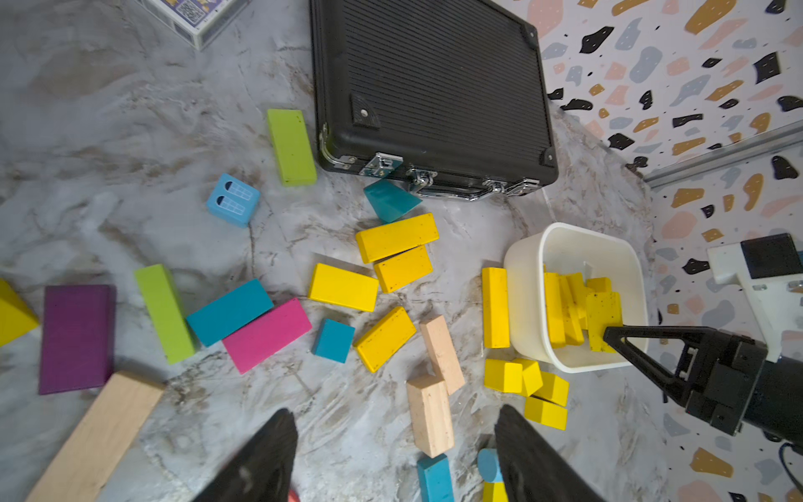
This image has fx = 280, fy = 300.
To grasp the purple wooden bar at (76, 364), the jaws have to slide left.
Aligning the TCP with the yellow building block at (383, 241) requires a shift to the left.
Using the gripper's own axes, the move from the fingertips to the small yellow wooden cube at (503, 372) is 119 mm right, 157 mm down and 166 mm forward.
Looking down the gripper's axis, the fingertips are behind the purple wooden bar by 62 mm.
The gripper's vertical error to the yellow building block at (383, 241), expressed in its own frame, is 22 mm down.
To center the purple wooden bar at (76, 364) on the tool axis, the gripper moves 192 mm left and 40 mm down.
